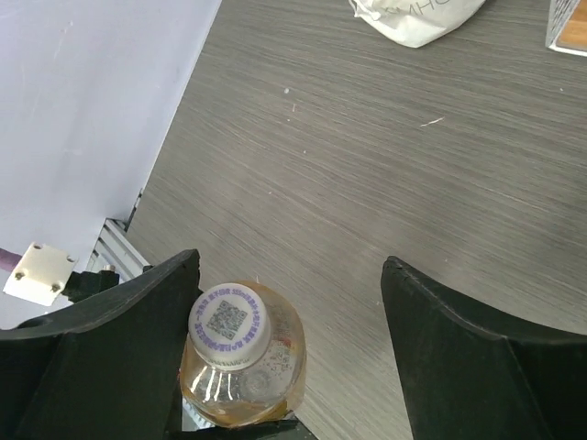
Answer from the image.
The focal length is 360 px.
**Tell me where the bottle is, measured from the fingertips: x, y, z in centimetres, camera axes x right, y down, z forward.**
(-1.6, 3.3, -2.1)

